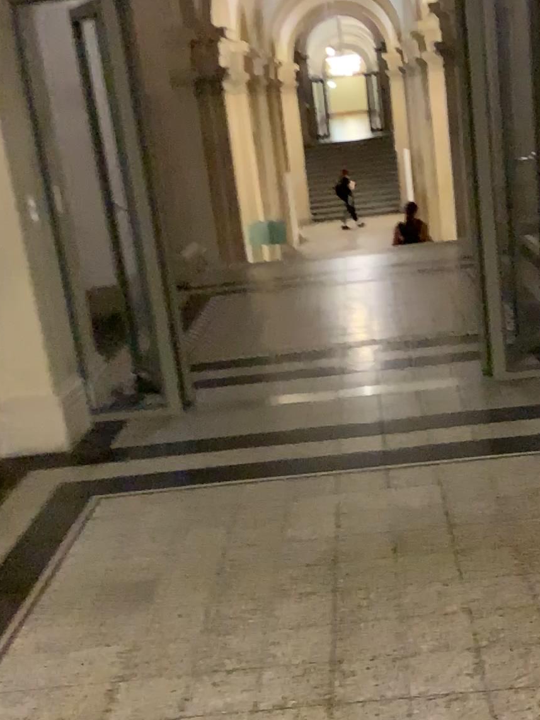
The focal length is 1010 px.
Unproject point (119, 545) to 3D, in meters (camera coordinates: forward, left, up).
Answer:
(3.78, 0.56, -0.69)

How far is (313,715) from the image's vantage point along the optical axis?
2.57 m

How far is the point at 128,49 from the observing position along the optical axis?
496cm

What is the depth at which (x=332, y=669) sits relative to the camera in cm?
277

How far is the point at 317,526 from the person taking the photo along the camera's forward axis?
3.73 meters

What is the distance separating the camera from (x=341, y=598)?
3159 millimetres

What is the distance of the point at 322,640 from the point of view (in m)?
2.92

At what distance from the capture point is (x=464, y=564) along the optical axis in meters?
3.26

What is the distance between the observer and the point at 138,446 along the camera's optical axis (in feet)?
15.8

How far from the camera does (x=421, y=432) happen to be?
4.49 meters
